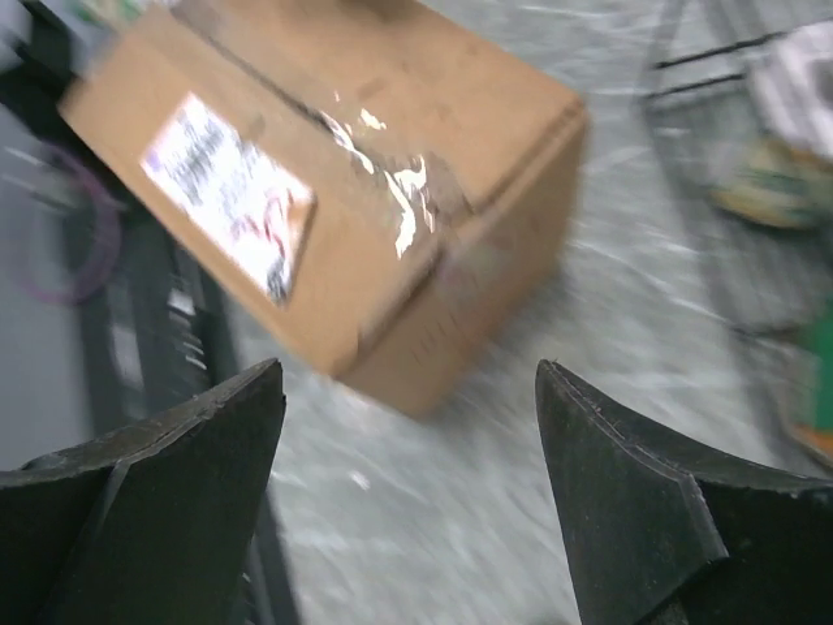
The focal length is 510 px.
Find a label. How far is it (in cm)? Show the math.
Location: (244, 201)
Opposite edges: (203, 232), (273, 160)
Apparent size = √((273 − 203)² + (232 − 160)²) = 100 px
Actual size ≈ 5.2 cm
Distance from the camera = focal length × actual size / apparent size = 510 × 5.2 / 100 = 26.5 cm
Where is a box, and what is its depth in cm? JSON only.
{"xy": [392, 319], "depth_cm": 22.7}
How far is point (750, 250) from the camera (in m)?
0.39
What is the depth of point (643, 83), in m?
0.45
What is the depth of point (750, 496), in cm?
5.3
